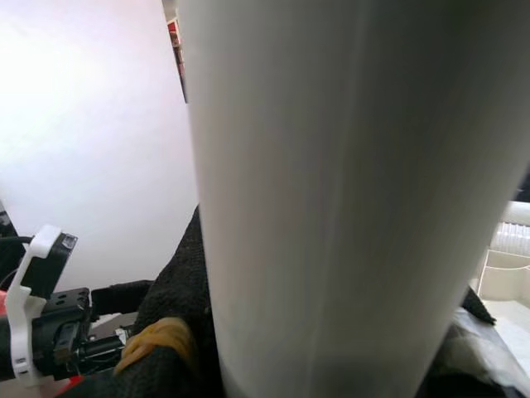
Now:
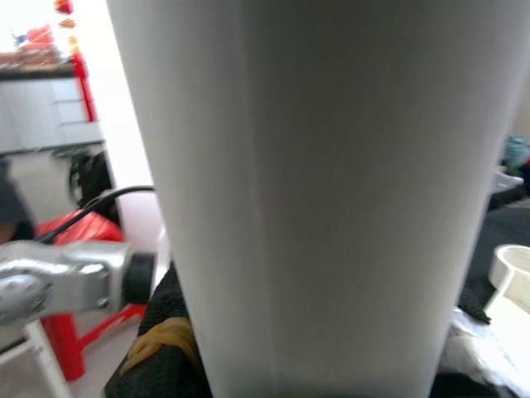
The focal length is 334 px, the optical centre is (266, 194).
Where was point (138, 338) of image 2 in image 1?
on the gripper
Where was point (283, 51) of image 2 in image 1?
out of view
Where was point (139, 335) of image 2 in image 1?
on the gripper
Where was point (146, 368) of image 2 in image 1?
on the gripper
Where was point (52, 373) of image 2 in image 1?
out of view
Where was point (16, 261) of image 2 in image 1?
out of view
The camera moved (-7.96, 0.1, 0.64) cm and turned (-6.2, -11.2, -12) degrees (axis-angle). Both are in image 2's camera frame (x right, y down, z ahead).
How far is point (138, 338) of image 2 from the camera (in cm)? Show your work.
Same point in image 1: it moves with the camera, so can't triangulate
Depth by eye: about 6.5 cm
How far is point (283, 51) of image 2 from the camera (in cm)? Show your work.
Same point in image 1: out of view, so can't triangulate
Depth by eye: about 4.5 cm
